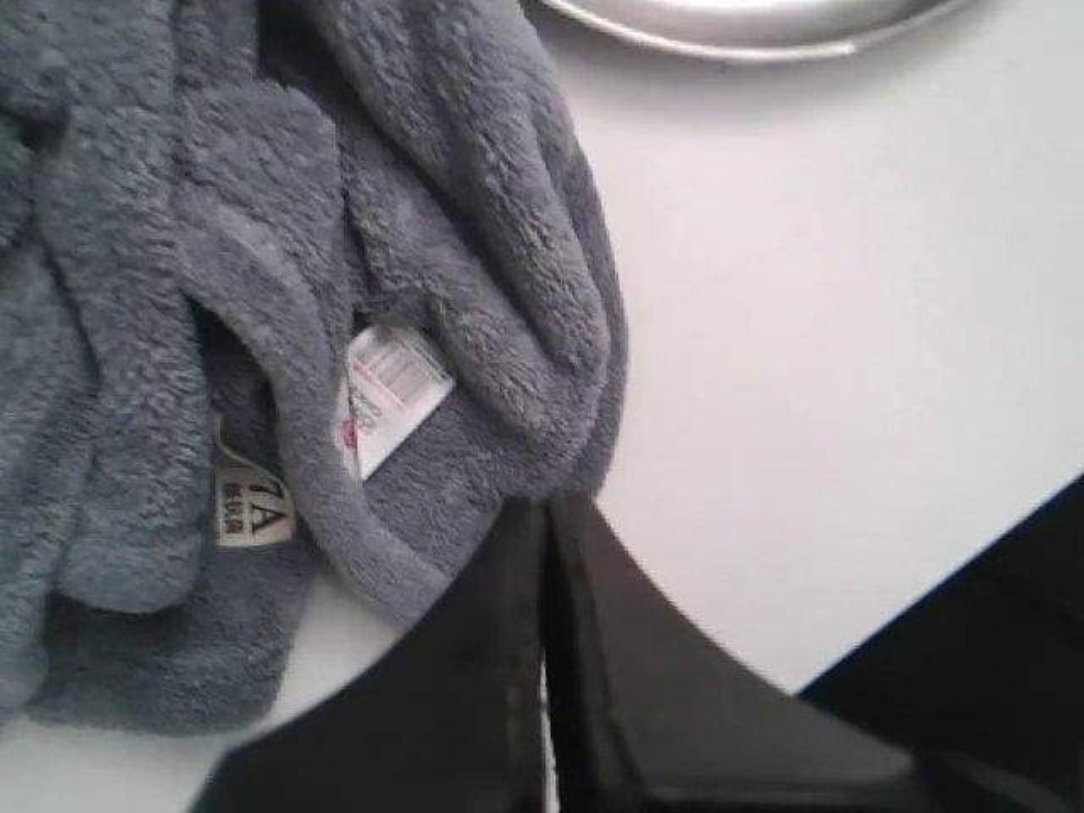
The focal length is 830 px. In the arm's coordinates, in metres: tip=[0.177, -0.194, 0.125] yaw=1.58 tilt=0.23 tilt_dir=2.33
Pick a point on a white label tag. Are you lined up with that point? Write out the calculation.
White label tag: at (387, 395)
Where the gripper would land: (472, 396)
Error right in the picture ≈ -0.024 m
Error up in the picture ≈ -0.001 m
Picture right, in the arm's axes = (cos(yaw), sin(yaw)) = (cos(1.58), sin(1.58)) = (-0.009, 1.000)
Picture up, in the arm's axes = (-sin(yaw), cos(yaw)) = (-1.000, -0.009)
Move = error right × picture right + error up × picture up = -0.024 × (-0.009, 1.000) + (-0.001) × (-1.000, -0.009) = (0.001, -0.024) m
Goal = tip + move = (0.177, -0.194) + (0.001, -0.024) = (0.178, -0.218) m
Length of the move = √(0.001² + (-0.024)²) = 0.024 m
Lined up (within 0.02 m)? 0.024 ≥ 0.02, so no
